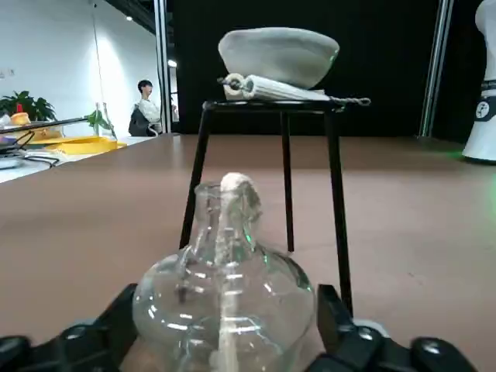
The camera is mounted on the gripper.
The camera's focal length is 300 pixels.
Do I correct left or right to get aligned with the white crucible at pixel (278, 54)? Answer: right
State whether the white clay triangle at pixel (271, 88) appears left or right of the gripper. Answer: right
